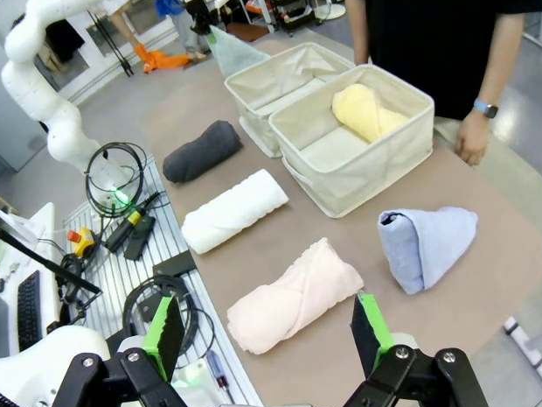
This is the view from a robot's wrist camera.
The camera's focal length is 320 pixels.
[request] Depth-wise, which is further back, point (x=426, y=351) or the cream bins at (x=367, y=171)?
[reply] the cream bins at (x=367, y=171)
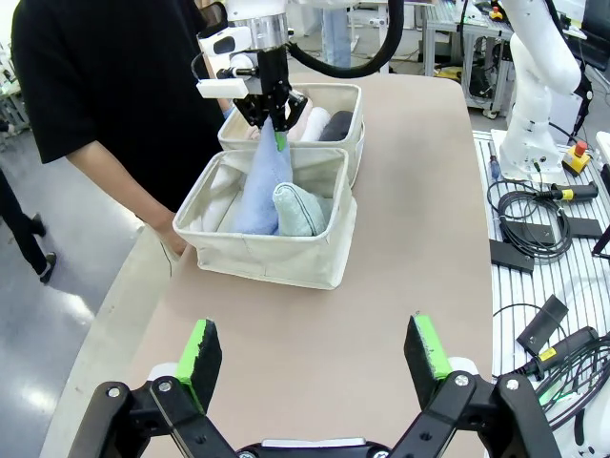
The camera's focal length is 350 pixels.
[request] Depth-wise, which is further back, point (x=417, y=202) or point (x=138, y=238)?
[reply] point (x=138, y=238)
